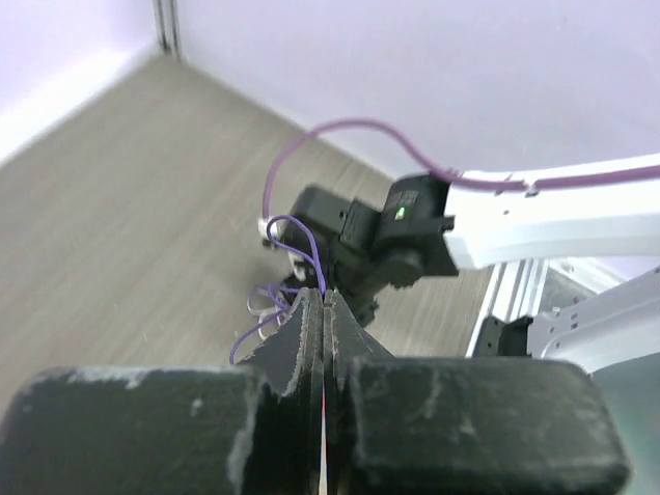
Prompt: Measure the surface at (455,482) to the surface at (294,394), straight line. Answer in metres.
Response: 0.018

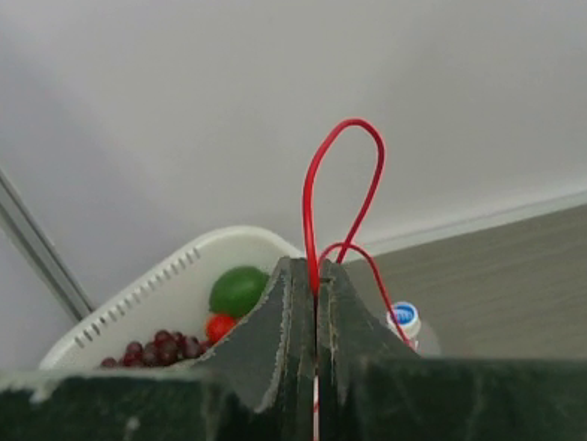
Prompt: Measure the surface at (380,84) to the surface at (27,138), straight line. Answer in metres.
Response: 0.444

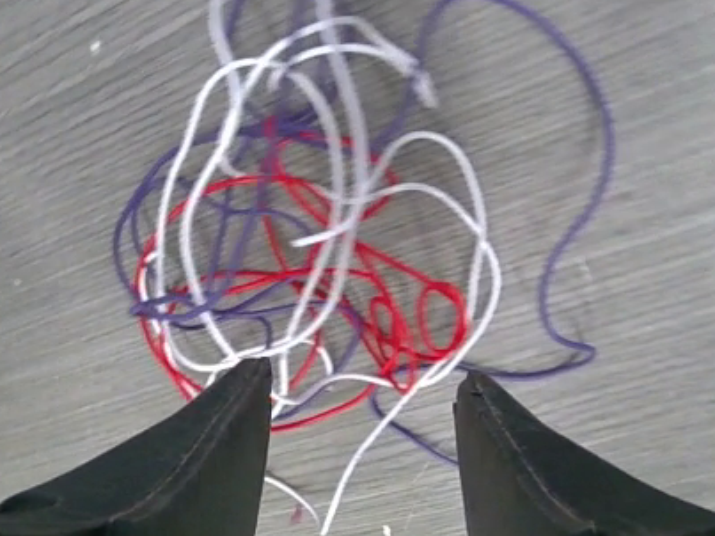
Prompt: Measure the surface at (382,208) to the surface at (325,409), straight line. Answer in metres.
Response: 0.076

